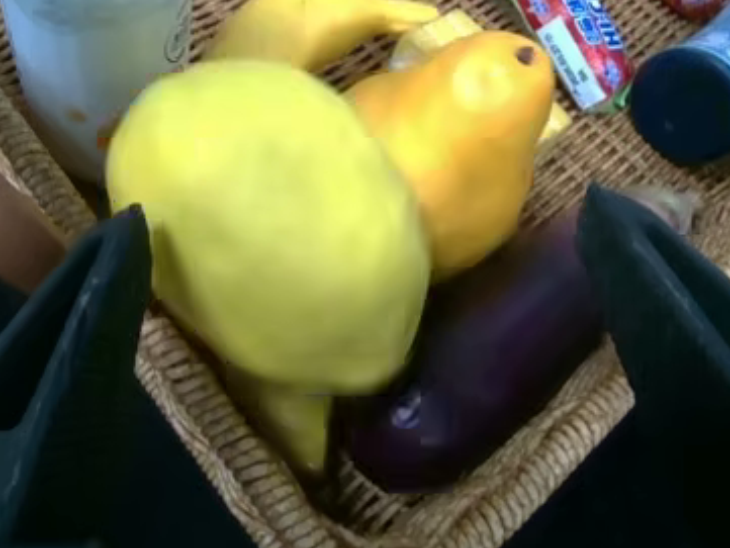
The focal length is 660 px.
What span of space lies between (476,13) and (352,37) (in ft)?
0.28

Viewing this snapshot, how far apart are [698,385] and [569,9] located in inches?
8.39

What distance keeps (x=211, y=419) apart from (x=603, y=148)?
0.707ft

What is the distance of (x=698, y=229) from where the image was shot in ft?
0.85

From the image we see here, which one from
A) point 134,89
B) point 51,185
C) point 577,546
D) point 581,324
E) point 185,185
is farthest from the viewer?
point 577,546

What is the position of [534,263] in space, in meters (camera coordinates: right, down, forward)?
(0.052, -0.003, 0.206)

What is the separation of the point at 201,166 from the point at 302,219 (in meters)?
0.02

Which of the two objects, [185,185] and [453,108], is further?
[453,108]

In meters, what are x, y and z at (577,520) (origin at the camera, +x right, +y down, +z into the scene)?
(0.069, 0.081, 0.224)

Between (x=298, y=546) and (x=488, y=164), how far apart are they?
10.8 cm

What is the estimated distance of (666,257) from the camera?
0.347 ft

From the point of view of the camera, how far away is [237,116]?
0.13 metres

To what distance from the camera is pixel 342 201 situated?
132mm

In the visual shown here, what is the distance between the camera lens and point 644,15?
323mm

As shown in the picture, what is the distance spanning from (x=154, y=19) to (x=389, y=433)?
0.12 meters

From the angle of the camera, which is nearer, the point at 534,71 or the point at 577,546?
the point at 534,71

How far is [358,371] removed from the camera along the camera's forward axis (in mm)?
152

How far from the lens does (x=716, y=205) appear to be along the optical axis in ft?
0.87

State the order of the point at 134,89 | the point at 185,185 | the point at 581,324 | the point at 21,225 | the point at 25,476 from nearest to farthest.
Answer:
the point at 25,476
the point at 21,225
the point at 185,185
the point at 134,89
the point at 581,324

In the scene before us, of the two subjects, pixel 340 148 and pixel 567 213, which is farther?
pixel 567 213

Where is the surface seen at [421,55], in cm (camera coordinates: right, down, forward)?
(2.1, -8.1, 24.1)

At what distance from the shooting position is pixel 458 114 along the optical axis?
0.565ft

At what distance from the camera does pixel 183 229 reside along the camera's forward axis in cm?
12.9
